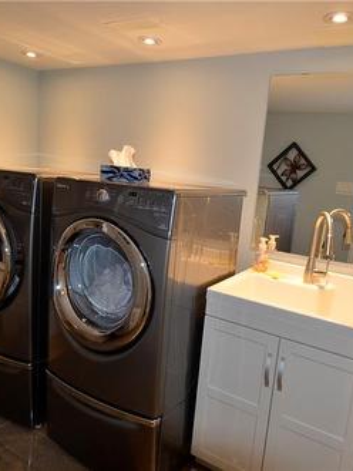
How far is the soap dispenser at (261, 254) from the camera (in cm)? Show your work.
Edge pixels: (264, 237), (260, 272)
True size ≈ 19.9 cm
Size in pixels = √((264 - 260)² + (272 - 237)²) = 35 px
Focal length ≈ 380 px
Depth = focal length × true size / size in pixels = 380 × 19.9 / 35 = 216.1 cm
